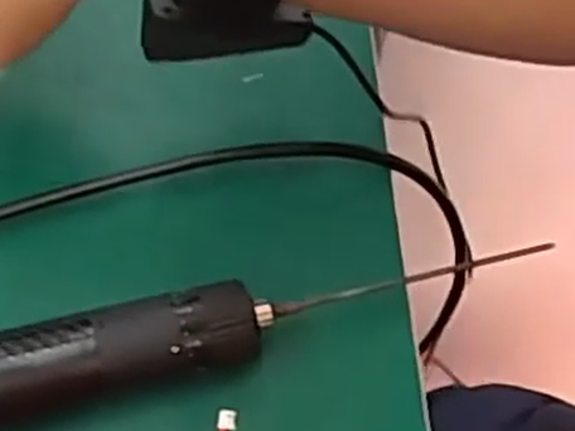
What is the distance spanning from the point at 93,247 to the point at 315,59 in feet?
0.489

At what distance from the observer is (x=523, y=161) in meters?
0.670

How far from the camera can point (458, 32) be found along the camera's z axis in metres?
0.381

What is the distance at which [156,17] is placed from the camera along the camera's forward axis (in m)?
0.390

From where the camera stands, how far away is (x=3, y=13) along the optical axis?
352mm

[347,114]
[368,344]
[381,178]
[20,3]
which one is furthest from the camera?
[347,114]

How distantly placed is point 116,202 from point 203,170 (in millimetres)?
41

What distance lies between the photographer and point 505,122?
646 millimetres

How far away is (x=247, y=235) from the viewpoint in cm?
43.3

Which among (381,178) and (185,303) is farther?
(381,178)

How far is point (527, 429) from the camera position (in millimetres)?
513

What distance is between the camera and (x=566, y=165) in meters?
0.672

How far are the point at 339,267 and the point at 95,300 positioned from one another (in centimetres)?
11.3

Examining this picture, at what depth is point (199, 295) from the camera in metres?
0.371

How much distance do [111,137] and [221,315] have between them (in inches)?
6.02

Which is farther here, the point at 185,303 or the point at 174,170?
the point at 174,170

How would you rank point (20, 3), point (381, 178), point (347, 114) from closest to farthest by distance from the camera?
point (20, 3)
point (381, 178)
point (347, 114)

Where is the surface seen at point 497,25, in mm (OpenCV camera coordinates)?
(81, -73, 378)

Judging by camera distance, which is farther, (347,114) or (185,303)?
(347,114)

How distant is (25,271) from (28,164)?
0.274ft

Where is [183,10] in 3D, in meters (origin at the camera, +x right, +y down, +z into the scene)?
(-0.043, -0.085, 0.390)

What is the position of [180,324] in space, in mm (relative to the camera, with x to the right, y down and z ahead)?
(-41, 42, 362)

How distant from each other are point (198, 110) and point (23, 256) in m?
0.126
